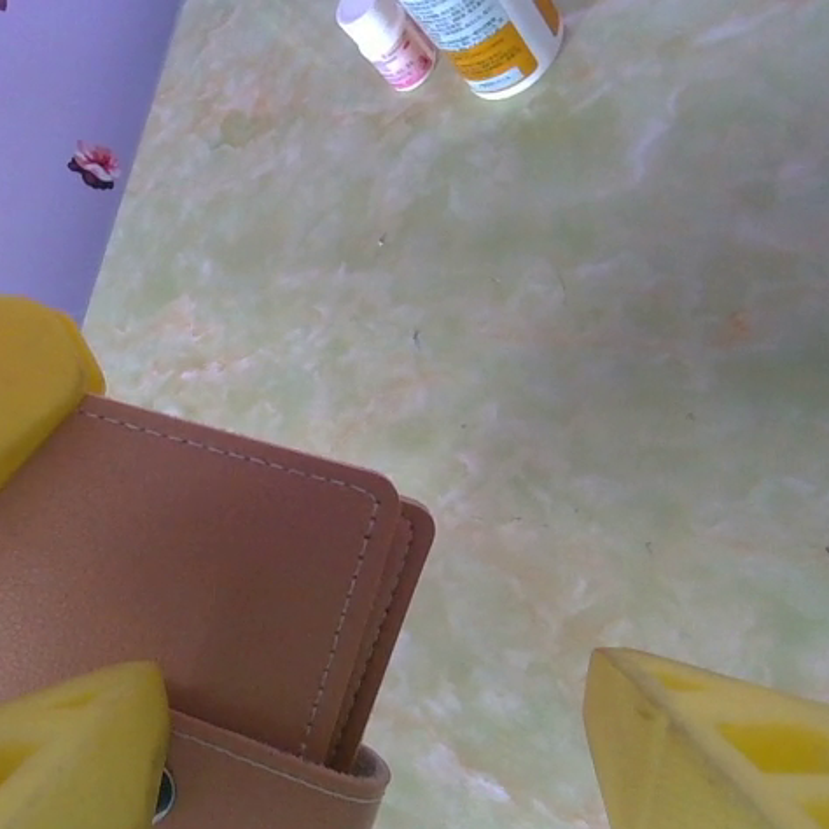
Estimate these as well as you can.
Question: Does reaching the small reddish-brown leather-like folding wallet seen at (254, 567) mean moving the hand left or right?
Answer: Left

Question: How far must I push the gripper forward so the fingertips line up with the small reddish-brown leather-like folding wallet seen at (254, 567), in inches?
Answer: 0.3 inches

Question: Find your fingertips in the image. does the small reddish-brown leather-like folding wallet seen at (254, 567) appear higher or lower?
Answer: Higher

